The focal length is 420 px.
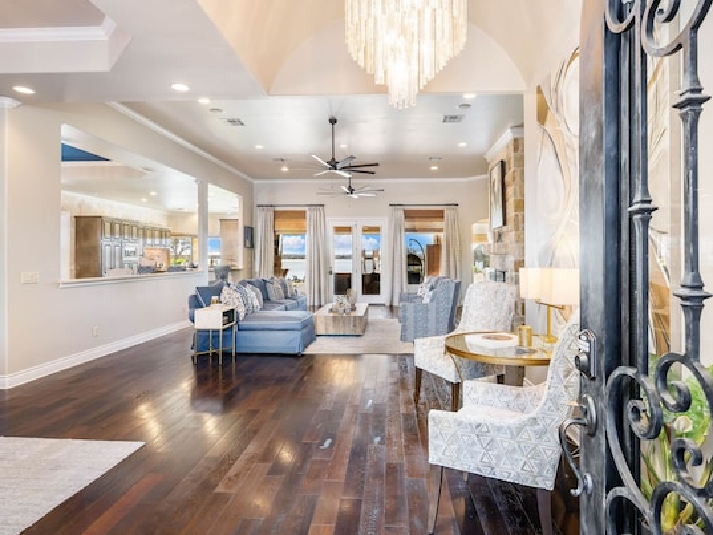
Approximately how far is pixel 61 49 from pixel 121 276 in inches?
129

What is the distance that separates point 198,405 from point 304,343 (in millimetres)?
2110

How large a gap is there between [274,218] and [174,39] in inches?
306

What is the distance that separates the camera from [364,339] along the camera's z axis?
258 inches

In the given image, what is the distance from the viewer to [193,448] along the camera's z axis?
9.94ft

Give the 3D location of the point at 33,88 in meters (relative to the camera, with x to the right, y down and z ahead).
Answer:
(-3.01, -1.68, 4.01)

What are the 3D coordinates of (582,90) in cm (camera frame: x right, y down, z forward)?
(51, -40, 91)

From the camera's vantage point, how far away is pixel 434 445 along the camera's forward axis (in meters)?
2.02

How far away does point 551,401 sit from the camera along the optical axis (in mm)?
1855

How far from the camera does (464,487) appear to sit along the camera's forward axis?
2482mm

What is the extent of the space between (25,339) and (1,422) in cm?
134

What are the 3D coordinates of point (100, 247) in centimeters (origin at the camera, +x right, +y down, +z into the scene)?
(-503, -41, 852)

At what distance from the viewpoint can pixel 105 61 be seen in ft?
11.8

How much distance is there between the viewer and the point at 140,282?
6.49 metres

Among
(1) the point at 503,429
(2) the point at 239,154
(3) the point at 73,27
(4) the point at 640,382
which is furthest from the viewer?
(2) the point at 239,154

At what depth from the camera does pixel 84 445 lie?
3.09 m

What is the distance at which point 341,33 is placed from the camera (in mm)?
3910

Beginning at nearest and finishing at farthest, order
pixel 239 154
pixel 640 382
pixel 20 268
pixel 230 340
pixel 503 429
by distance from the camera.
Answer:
1. pixel 640 382
2. pixel 503 429
3. pixel 20 268
4. pixel 230 340
5. pixel 239 154

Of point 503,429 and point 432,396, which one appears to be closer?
point 503,429

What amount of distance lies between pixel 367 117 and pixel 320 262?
5.26 m

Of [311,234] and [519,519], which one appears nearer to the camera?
[519,519]

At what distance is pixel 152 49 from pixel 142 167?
413 centimetres

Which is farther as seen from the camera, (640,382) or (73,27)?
(73,27)
